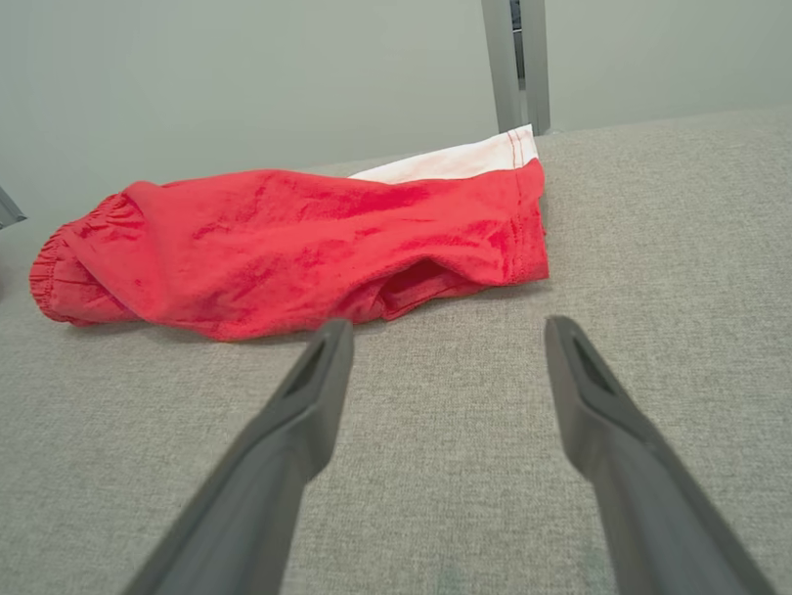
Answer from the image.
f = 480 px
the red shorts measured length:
12.0in
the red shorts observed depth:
10.4in
